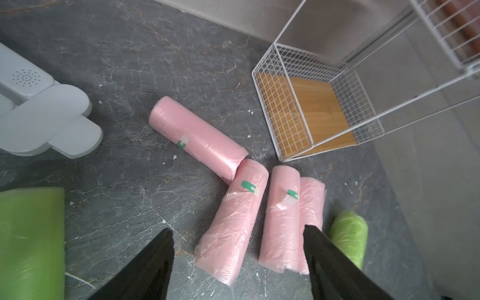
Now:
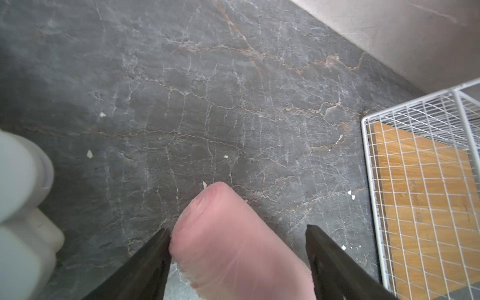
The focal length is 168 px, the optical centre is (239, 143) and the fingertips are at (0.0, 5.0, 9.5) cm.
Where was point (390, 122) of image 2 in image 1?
[268, 71]
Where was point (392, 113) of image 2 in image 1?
[261, 64]
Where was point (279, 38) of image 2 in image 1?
[188, 36]
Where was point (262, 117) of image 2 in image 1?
[186, 78]
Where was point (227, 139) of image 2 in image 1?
[168, 90]
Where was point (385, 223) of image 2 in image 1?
[272, 120]
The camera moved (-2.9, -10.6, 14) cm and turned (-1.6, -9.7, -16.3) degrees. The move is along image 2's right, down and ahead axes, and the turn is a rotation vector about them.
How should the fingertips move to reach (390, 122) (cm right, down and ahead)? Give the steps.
Match in image 1: (268, 71)
Lens distortion: small
Corrected for the turn = (268, 71) rotated by (1.6, 9.7, 16.3) degrees = (320, 77)
Shift in x = 320 − 390 = -70 px
Pixels from centre = 320 − 239 = 81 px
Depth = (focal length × move right − pixels from centre × move ahead) ÷ shift = (168 × (-2.9) − 81 × 14) ÷ (-70) = (-487.2 − 1134) ÷ (-70) = -1621.2 ÷ (-70) = 23.2 cm
Right of the camera ≈ 20.9 cm
Down from the camera ≈ -2.7 cm
Offset = (right, down, depth) − fingertips = (20.9, -2.7, 23.2) − (0.0, 5.0, 9.5) = (20.9, -7.7, 13.7) cm
Between the fingers? no
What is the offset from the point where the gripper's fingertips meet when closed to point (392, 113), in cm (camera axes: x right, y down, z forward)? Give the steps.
Match in image 1: (261, 64)
Lens distortion: small
Corrected for the turn = (261, 64) rotated by (1.6, 9.7, 16.3) degrees = (315, 68)
Shift in x = 315 − 392 = -77 px
Pixels from centre = 315 − 239 = 76 px
Depth = (focal length × move right − pixels from centre × move ahead) ÷ shift = (168 × (-2.9) − 76 × 14) ÷ (-77) = (-487.2 − 1064) ÷ (-77) = -1551.2 ÷ (-77) = 20.1 cm
Right of the camera ≈ 18.4 cm
Down from the camera ≈ -3.4 cm
Offset = (right, down, depth) − fingertips = (18.4, -3.4, 20.1) − (0.0, 5.0, 9.5) = (18.4, -8.4, 10.6) cm
Between the fingers? no
